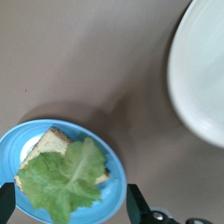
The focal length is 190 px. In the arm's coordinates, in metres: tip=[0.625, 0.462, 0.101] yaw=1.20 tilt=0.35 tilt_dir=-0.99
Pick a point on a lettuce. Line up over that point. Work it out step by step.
Lettuce: at (62, 179)
Where the gripper would land: (90, 137)
Error right in the picture ≈ -0.037 m
Error up in the picture ≈ -0.059 m
Picture right, in the arm's axes = (cos(yaw), sin(yaw)) = (cos(1.20), sin(1.20)) = (0.362, 0.932)
Picture up, in the arm's axes = (-sin(yaw), cos(yaw)) = (-0.932, 0.362)
Move = error right × picture right + error up × picture up = -0.037 × (0.362, 0.932) + (-0.059) × (-0.932, 0.362) = (0.042, -0.056) m
New position = tip + move = (0.625, 0.462) + (0.042, -0.056) = (0.667, 0.406) m
Distance to move = √(0.042² + (-0.056)²) = 0.070 m
Already lined up (within 0.02 m)? 0.070 ≥ 0.02, so no
